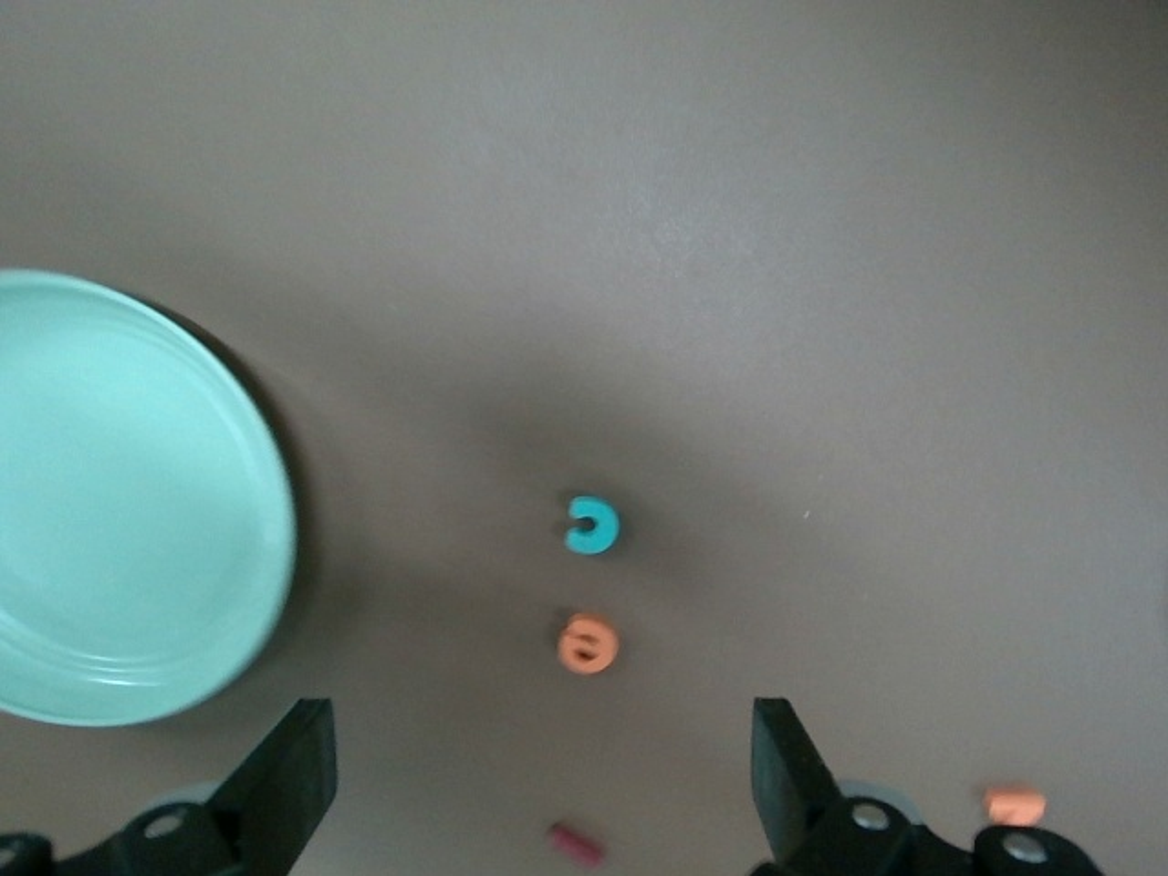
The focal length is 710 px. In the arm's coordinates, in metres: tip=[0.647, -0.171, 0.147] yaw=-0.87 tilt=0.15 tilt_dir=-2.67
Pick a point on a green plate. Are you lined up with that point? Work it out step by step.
Green plate: at (130, 502)
Spot straight below the gripper: (577, 508)
Error right in the picture ≈ -0.203 m
Error up in the picture ≈ 0.003 m
Picture right, in the arm's axes = (cos(yaw), sin(yaw)) = (cos(-0.87), sin(-0.87)) = (0.645, -0.764)
Picture up, in the arm's axes = (-sin(yaw), cos(yaw)) = (0.764, 0.645)
Move = error right · picture right + error up · picture up = -0.203 · (0.645, -0.764) + 0.003 · (0.764, 0.645) = (-0.129, 0.157) m
Goal = tip + move = (0.647, -0.171) + (-0.129, 0.157) = (0.518, -0.014) m
Distance to move = √((-0.129)² + 0.157²) = 0.203 m
Lined up (within 0.02 m)? 0.203 ≥ 0.02, so no
